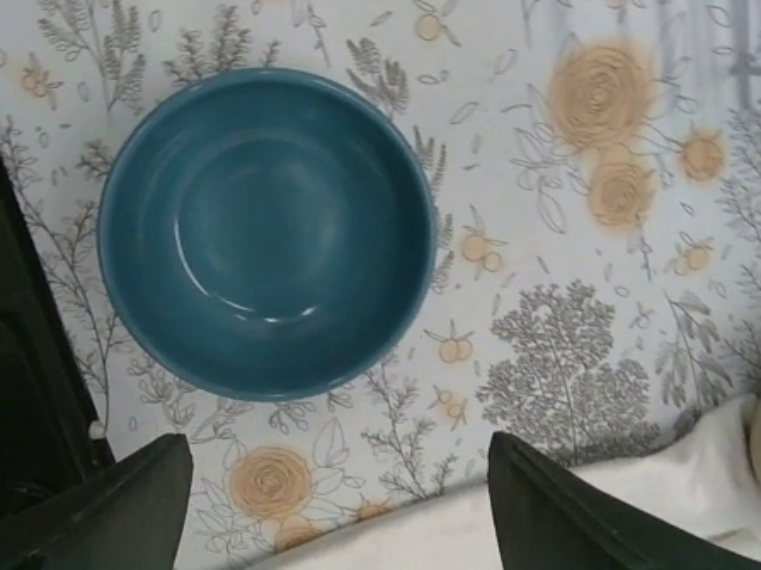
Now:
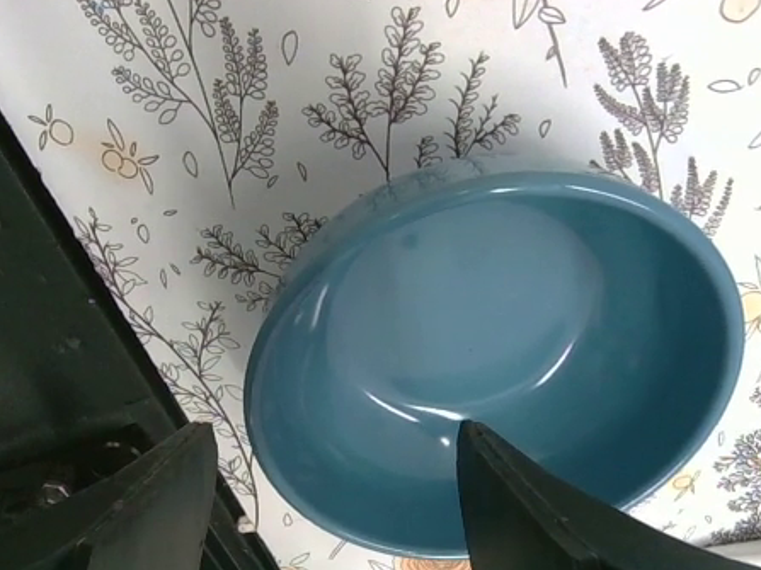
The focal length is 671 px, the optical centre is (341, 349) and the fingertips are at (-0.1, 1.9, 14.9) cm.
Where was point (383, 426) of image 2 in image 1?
[215, 317]
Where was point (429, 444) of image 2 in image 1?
[255, 341]
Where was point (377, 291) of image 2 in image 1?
[208, 199]
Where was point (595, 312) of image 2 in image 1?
[360, 232]
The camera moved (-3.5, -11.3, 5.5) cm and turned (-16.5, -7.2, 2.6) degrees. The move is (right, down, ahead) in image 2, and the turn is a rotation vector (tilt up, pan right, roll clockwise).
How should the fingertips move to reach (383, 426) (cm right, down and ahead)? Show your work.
Match in image 1: (215, 317)
Lens distortion: small
With the camera's turn undone = (215, 317) rotated by (16.5, 7.2, -2.6) degrees = (291, 121)
Parallax in y = 121 − 426 = -305 px
Pixels from centre = 121 − 349 = -228 px
Depth = (focal length × move down − pixels from centre × move ahead) / parallax = (671 × (-11.3) − (-228) × 5.5) / (-305) = (-7582.3 − (-1254)) / (-305) = -6328.3 / (-305) = 20.7 cm
Right of the camera = (x − centre x) × depth / focal length = (383 − 341) × 20.7 / 671 = 1.3 cm
Down from the camera = (y − centre y) × depth / focal length = (426 − 349) × 20.7 / 671 = 2.4 cm
From the fingertips = (right, down, depth) − fingertips = (1.3, 2.4, 20.7) − (-0.1, 1.9, 14.9) = (1.4, 0.5, 5.8) cm
Is that point where the fingertips would close? no
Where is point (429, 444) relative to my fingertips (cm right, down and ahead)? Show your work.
Match in image 1: (255, 341)
Lens distortion: small
With the camera's turn undone = (255, 341) rotated by (16.5, 7.2, -2.6) degrees = (334, 144)
Parallax in y = 144 − 444 = -300 px
Pixels from centre = 144 − 349 = -205 px
Depth = (focal length × move down − pixels from centre × move ahead) / parallax = (671 × (-11.3) − (-205) × 5.5) / (-300) = (-7582.3 − (-1127.5)) / (-300) = -6454.8 / (-300) = 21.5 cm
Right of the camera = (x − centre x) × depth / focal length = (429 − 341) × 21.5 / 671 = 2.8 cm
Down from the camera = (y − centre y) × depth / focal length = (444 − 349) × 21.5 / 671 = 3.0 cm
From the fingertips = (right, down, depth) − fingertips = (2.8, 3.0, 21.5) − (-0.1, 1.9, 14.9) = (2.9, 1.1, 6.6) cm
Is that point where the fingertips would close? no
